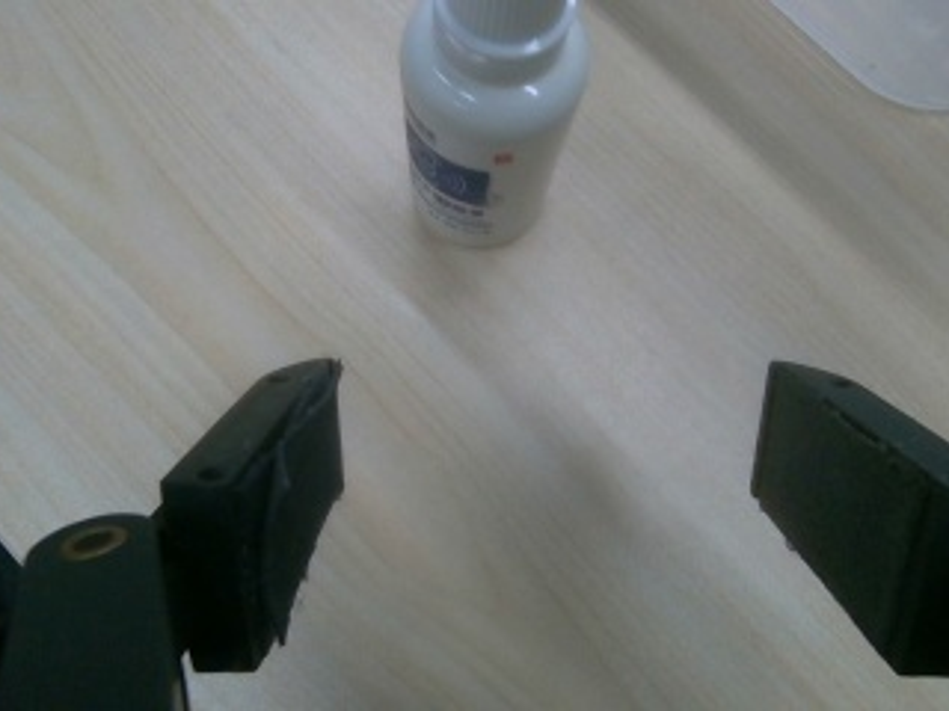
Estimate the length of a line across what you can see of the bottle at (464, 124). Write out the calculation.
Real size ≈ 2.7 cm
Edges: (407, 124), (567, 124)
Apparent size = 567 - 407 = 160 px
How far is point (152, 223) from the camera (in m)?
0.141
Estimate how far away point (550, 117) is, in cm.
9.9
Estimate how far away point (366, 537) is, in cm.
13.3
